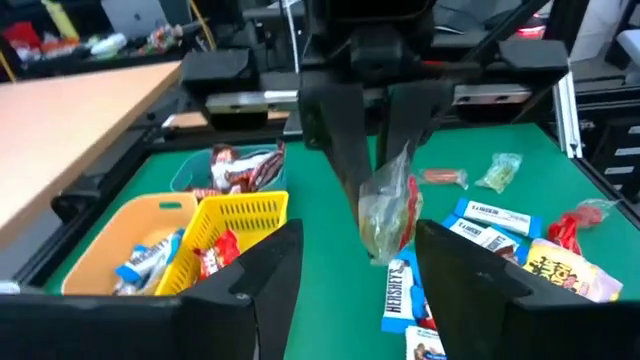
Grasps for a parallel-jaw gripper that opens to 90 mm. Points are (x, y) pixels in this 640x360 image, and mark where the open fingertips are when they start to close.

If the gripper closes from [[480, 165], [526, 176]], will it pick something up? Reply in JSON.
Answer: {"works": true}

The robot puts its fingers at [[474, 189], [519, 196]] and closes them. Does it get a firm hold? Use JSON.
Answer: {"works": false, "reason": "misses"}

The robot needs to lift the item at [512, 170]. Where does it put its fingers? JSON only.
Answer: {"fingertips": [[482, 167], [525, 176]]}

